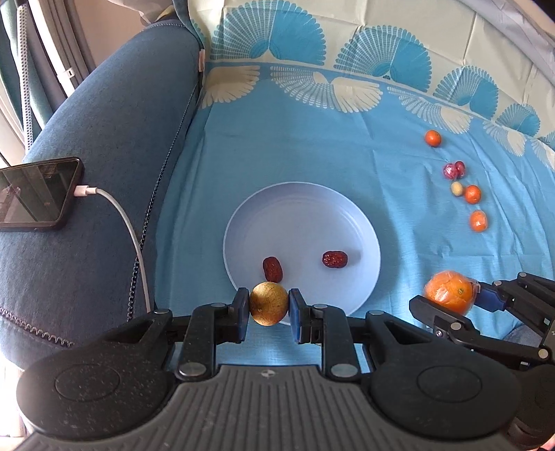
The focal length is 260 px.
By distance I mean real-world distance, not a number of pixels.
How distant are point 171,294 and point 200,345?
0.758 feet

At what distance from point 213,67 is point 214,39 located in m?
0.07

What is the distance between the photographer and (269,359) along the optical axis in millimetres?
268

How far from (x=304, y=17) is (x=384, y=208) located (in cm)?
44.9

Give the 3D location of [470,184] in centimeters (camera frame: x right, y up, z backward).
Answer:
(41.8, 10.0, -41.6)

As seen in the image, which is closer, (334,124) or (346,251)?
(346,251)

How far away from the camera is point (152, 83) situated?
31.8 cm

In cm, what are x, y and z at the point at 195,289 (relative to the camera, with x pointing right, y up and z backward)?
(-8.8, -6.7, -29.0)

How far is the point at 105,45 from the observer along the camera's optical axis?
0.57 meters

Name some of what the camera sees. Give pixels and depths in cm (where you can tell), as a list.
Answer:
- pale round fruit [456,188]: 38.8 cm
- white cable [134,236]
- phone [35,194]
- small round golden-brown fruit [268,304]: 13.8 cm
- white plate [305,208]: 35.6 cm

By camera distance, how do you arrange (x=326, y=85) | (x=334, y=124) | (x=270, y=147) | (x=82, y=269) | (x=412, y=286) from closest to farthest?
(x=82, y=269), (x=412, y=286), (x=270, y=147), (x=334, y=124), (x=326, y=85)

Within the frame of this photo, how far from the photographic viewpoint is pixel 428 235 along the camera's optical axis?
0.35 meters

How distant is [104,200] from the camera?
214 millimetres

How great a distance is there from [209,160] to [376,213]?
0.27 meters

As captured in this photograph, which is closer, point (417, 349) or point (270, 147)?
point (417, 349)

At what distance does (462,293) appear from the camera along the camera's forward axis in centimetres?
13.9

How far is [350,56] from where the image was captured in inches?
19.26

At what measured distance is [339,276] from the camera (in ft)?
1.03
